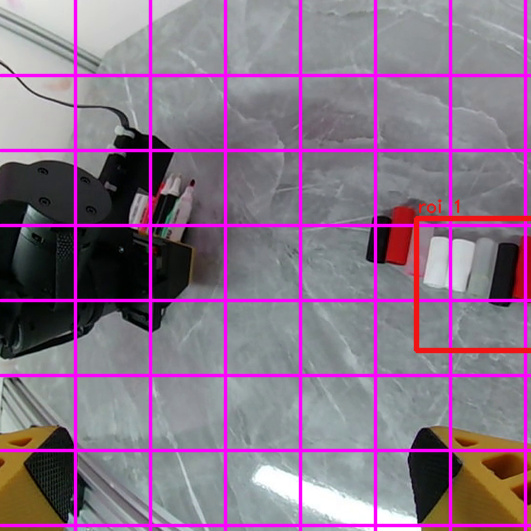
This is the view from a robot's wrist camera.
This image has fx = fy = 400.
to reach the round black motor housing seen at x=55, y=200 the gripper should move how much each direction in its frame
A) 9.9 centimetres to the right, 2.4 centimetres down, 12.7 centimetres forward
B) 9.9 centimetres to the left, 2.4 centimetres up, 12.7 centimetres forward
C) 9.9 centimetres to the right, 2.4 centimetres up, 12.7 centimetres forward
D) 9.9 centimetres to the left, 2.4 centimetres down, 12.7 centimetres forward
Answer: B
